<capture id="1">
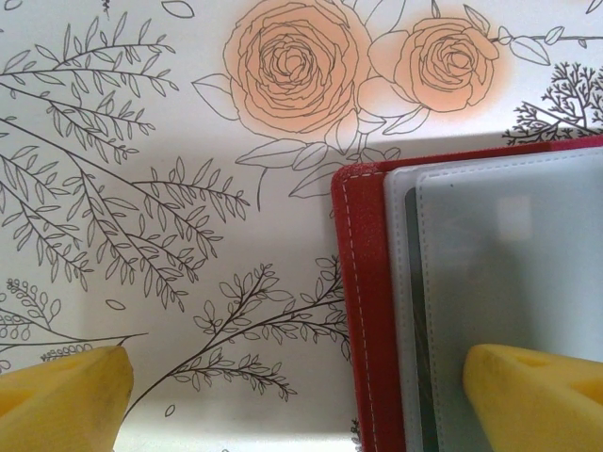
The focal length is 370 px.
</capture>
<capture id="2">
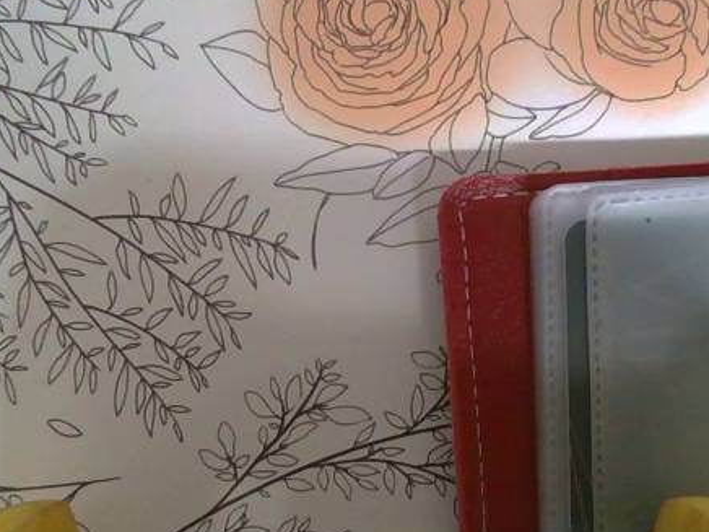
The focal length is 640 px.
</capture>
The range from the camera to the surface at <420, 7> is 4 in.
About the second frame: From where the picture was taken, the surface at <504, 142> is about 4 in away.
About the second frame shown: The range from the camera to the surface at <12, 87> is 4 in.
